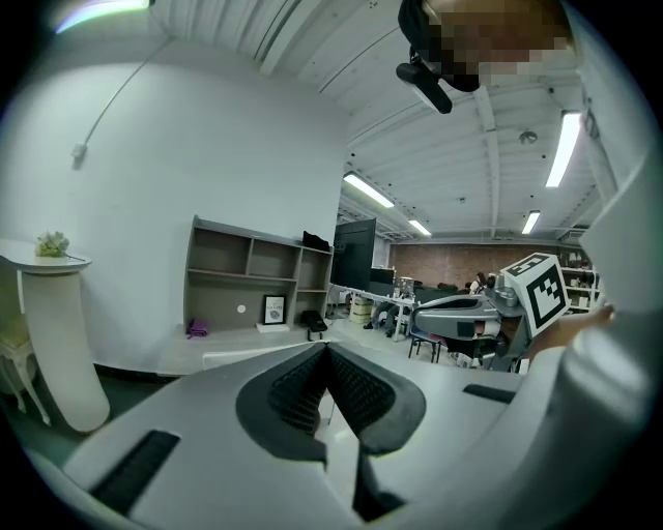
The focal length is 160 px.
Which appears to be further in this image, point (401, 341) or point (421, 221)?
point (421, 221)

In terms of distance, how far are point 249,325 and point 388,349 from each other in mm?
2230

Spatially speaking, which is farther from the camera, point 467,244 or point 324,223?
point 467,244

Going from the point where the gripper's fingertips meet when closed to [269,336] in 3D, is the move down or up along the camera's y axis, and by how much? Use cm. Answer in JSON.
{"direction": "down", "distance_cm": 36.8}

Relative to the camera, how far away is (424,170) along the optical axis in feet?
6.903

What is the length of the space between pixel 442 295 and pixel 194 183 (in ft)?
9.833

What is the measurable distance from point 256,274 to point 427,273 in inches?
219.22

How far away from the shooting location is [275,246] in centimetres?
99.0

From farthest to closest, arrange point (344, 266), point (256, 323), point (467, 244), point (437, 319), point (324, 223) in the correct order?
1. point (467, 244)
2. point (344, 266)
3. point (324, 223)
4. point (256, 323)
5. point (437, 319)

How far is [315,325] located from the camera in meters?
1.027

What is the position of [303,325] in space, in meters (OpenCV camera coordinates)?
(-0.195, 0.446, 1.096)

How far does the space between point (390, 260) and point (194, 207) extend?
597.2 centimetres

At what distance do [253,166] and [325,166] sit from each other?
0.614 metres

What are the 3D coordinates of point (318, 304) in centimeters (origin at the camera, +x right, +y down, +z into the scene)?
(-8.6, 31.1, 119.2)

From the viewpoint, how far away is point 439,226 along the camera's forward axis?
4197 millimetres

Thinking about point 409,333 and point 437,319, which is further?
point 409,333

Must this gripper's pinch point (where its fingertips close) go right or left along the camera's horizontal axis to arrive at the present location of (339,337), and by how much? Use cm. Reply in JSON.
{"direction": "right", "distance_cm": 5.5}

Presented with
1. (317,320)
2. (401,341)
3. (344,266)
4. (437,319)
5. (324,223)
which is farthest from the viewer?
(401,341)

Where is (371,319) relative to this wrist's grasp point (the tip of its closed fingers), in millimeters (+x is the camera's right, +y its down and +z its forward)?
(952, 1200, 3308)

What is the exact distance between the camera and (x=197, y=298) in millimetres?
713

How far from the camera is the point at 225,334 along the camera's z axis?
728mm

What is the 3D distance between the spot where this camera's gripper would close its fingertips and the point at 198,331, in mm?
904

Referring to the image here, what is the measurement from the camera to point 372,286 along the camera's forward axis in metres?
3.225

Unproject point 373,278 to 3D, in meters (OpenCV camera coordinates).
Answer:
(0.943, 0.302, 3.279)

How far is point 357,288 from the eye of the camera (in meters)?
1.534

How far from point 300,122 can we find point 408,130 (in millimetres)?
1379

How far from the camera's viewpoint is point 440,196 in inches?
105.64
